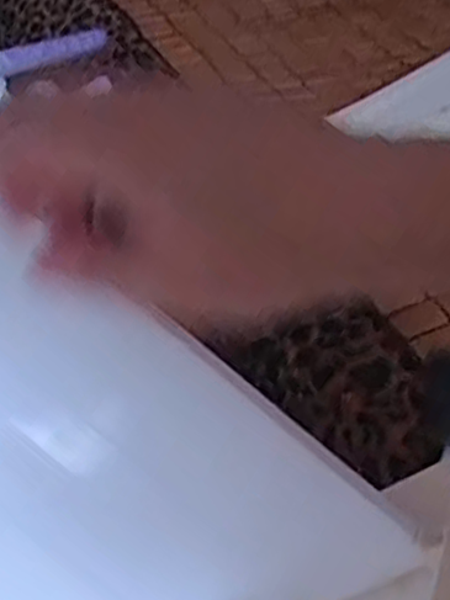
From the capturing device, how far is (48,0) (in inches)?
48.35

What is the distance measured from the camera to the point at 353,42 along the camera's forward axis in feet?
3.678

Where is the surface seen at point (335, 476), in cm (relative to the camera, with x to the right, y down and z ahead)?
(4.2, 6.7, 32.2)

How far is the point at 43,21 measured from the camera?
1195mm

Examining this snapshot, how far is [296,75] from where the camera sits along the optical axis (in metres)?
1.008

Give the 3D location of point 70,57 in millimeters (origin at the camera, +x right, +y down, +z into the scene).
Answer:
(-169, -266, 904)

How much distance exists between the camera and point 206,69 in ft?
3.359

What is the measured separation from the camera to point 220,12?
3.664 feet

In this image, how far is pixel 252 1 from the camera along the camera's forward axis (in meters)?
1.194

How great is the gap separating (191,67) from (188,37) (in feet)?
0.301

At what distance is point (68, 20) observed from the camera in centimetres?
117.4

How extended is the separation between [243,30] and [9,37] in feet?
1.293

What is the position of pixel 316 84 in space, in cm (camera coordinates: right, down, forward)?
(10.8, -25.9, 101.3)

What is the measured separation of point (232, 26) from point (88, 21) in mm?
216

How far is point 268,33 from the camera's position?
41.61 inches
